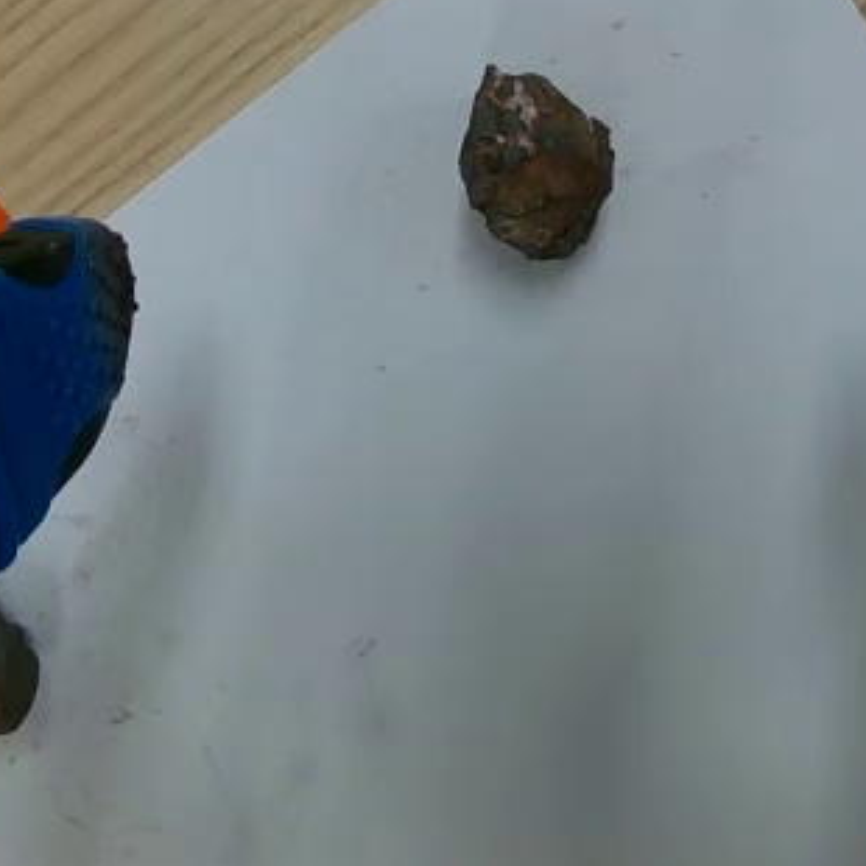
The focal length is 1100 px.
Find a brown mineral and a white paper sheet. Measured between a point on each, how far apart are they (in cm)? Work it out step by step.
Brown mineral: pixel (537, 163), depth ~ 14.0 cm
White paper sheet: pixel (487, 588), depth ~ 16.7 cm
Offset in the image plane ~ 6.2 cm
Depth offset = 16.7 - 14.0 = 2.7 cm
Distance = sqrt(offset in the image plane**2 + depth offset**2) = sqrt(6.2**2 + 2.7**2) = 6.8 cm
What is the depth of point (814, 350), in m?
0.169
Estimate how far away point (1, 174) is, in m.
0.153
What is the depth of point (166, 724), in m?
0.164
